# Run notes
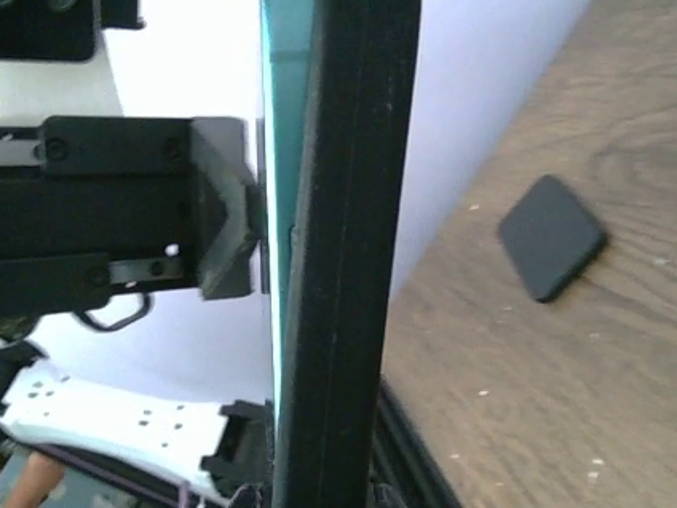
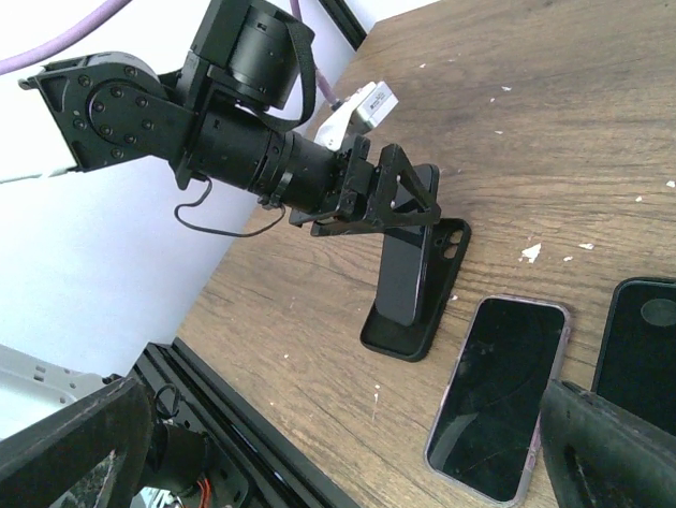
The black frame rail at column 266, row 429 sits 454 millimeters from the camera.
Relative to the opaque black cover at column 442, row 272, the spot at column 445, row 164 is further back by 86 millimeters.
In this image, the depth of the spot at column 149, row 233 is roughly 698 millimeters.
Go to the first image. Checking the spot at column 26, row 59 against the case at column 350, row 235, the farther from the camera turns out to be the spot at column 26, row 59.
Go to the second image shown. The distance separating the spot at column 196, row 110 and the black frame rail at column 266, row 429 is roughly 336 millimeters.
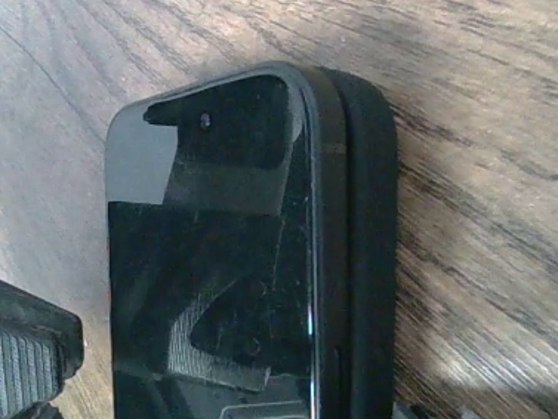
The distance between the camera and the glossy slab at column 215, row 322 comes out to 108 millimeters.
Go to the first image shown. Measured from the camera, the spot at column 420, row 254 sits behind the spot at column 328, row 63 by 760 millimeters.
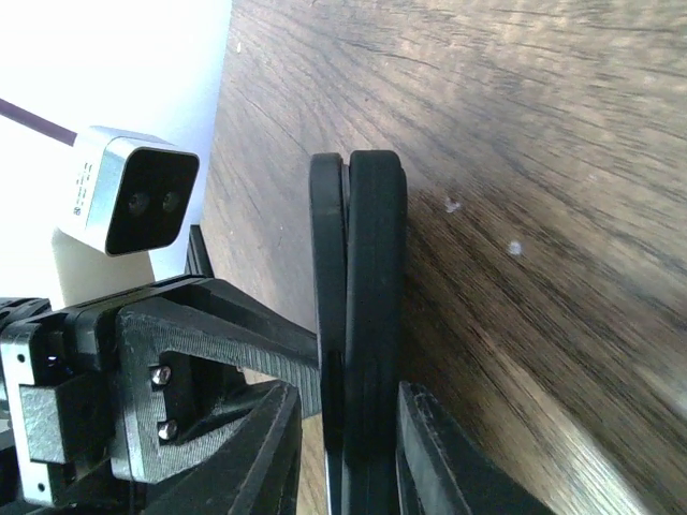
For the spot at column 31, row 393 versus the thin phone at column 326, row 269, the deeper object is the spot at column 31, row 393.
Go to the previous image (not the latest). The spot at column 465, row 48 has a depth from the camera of 96 millimeters.
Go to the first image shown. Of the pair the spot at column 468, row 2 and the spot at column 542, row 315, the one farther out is the spot at column 468, row 2.
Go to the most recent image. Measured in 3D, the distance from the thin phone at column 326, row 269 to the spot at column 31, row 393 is 109 millimeters.
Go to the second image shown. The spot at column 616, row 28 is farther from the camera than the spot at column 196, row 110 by 154 millimeters.
